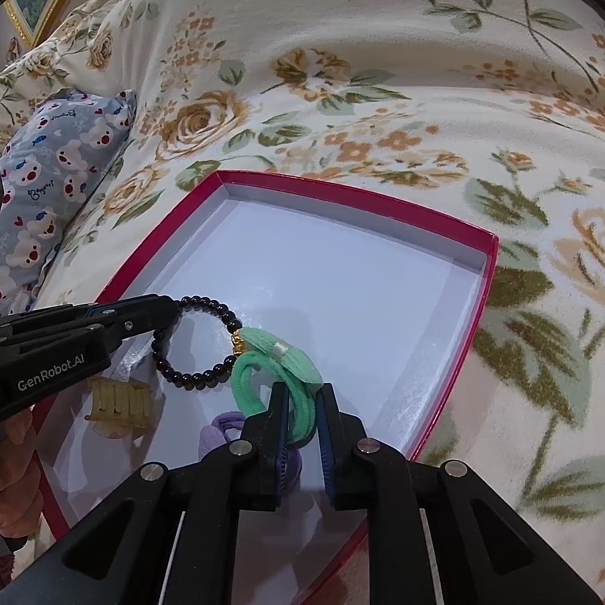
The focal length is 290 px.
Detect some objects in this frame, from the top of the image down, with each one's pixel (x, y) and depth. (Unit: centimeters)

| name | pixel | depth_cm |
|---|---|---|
| white red-rimmed box | [386, 296] | 14.4 |
| yellow hair clip | [118, 407] | 13.1 |
| purple hair tie | [212, 436] | 11.9 |

